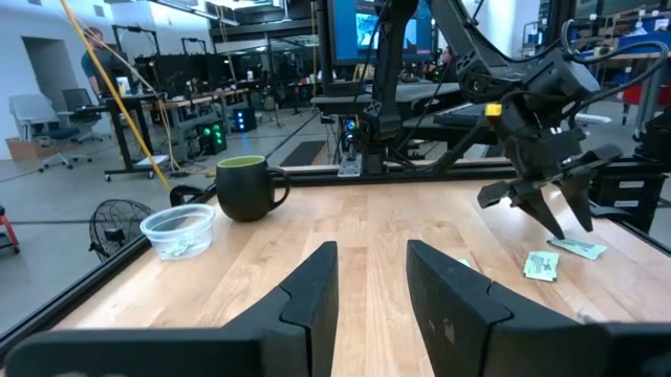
Length of the straight line joining pixel (21, 205) and pixel (23, 289)?
(1) 189.9 centimeters
(2) 285.1 centimeters
(3) 642.4 centimeters
(4) 427.9 centimeters
1
Pixel (23, 289) nearer to the lens than pixel (468, 238)?
(1) No
(2) Yes
1
What is the depth value of pixel (281, 273)?
(1) 44.8 centimeters
(2) 82.0 centimeters
(3) 24.4 centimeters
(4) 150.1 centimeters
1
How far away does pixel (21, 205) sit from the point where this was shot?
(1) 528.7 centimeters
(2) 329.4 centimeters
2
Need depth of pixel (446, 347) from the camera.
(1) 7.7 centimeters
(2) 4.5 centimeters
1
which one closer to camera, pixel (38, 54) or pixel (473, 49)?
(1) pixel (38, 54)
(2) pixel (473, 49)
2
Judging from the image, how far is pixel (473, 49) from pixel (468, 238)?
(1) 19.7 centimeters
(2) 28.1 centimeters
2
